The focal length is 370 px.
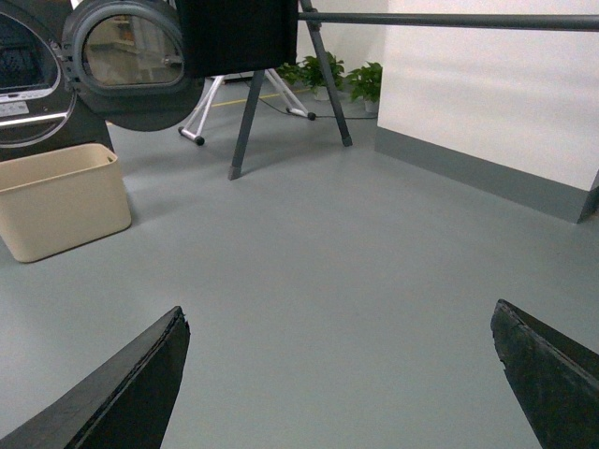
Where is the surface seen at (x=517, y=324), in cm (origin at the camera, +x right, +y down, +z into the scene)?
(5.3, 2.3, 9.0)

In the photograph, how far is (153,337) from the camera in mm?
85

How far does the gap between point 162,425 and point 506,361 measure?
0.279 feet

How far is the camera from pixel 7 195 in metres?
0.961

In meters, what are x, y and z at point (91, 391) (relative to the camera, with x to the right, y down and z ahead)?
(-0.039, 0.031, 0.069)

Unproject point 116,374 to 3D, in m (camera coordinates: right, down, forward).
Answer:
(-0.036, 0.029, 0.073)

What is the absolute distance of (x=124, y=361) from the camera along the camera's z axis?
0.252 ft

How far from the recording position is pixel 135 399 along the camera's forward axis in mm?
74

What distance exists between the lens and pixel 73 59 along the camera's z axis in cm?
112.5

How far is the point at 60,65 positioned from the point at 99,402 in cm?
139.5

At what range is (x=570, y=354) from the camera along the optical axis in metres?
0.076

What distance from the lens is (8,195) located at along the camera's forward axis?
3.160ft

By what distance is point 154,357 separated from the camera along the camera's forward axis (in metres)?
0.080

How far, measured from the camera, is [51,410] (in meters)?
0.063
